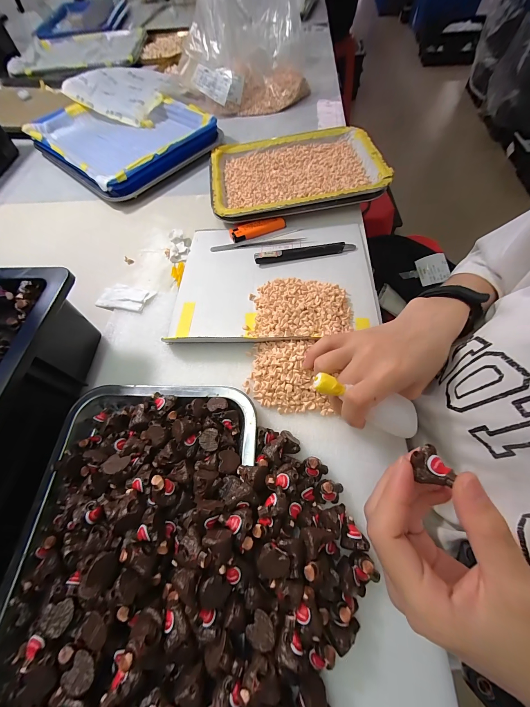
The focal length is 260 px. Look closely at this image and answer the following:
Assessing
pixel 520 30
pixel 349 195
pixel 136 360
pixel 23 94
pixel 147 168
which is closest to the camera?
pixel 136 360

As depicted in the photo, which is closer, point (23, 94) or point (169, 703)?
point (169, 703)

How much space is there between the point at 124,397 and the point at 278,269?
23.9cm

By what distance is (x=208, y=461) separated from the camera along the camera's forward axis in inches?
8.88

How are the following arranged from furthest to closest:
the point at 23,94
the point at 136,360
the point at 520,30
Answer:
the point at 520,30, the point at 23,94, the point at 136,360

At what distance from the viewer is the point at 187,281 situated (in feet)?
1.159

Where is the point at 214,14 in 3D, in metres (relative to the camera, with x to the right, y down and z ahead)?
(-0.098, -0.652, 0.508)

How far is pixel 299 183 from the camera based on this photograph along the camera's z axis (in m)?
0.406

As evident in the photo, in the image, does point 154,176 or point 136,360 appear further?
point 154,176

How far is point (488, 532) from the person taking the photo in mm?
126

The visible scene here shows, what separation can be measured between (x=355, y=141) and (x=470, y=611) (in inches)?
22.47

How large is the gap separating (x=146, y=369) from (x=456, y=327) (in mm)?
306

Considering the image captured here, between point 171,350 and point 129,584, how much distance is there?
20.6cm

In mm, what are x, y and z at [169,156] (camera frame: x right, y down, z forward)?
(-164, -340, 457)

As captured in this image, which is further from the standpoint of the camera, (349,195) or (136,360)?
(349,195)

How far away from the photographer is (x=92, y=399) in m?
0.265

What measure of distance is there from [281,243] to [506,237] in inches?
9.73

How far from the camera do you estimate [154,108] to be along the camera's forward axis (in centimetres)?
53.5

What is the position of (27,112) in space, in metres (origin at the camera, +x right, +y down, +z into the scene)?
(-0.639, -0.648, 0.712)

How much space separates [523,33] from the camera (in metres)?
1.490

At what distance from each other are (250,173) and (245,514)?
47.1 cm

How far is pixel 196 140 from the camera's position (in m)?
0.467

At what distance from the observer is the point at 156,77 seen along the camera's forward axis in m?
0.554
